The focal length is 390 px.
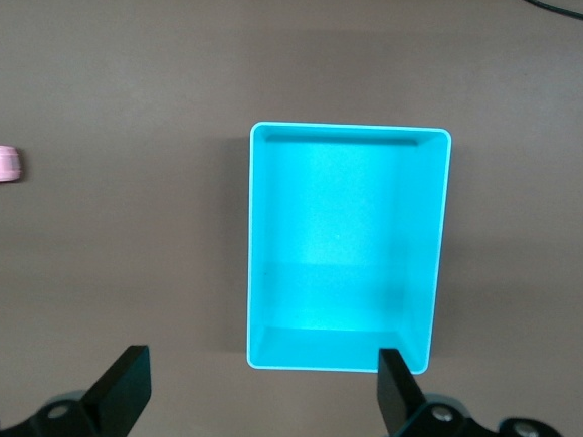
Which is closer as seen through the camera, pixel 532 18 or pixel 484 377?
pixel 532 18

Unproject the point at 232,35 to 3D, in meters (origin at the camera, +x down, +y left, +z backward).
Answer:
(-0.253, 0.081, -0.532)

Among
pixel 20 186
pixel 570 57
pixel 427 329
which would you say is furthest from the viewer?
pixel 20 186

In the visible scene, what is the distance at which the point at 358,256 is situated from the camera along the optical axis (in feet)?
1.90

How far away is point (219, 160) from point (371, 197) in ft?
0.74

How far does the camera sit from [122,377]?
0.415ft

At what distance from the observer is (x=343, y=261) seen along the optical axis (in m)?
0.58

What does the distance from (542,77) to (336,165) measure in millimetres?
310

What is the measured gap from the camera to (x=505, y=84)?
1.758ft

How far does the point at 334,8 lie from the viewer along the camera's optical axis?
20.61 inches

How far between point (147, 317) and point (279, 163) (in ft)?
1.04

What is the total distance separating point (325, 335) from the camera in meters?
0.58

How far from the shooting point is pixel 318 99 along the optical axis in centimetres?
54.5

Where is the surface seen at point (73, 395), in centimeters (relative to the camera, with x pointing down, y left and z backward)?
(29.0, 35.6, -63.5)

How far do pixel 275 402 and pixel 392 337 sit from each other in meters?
0.22

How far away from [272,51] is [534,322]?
56.4 cm

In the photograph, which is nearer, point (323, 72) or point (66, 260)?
point (323, 72)

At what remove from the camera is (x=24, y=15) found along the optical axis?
21.02 inches

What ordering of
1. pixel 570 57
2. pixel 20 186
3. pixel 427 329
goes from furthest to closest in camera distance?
pixel 20 186, pixel 570 57, pixel 427 329

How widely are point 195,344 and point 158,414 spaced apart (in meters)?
0.14

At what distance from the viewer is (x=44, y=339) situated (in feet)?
2.03

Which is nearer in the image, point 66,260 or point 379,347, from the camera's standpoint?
point 379,347

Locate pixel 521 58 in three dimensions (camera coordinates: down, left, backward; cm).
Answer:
(-22.1, -31.8, -52.9)
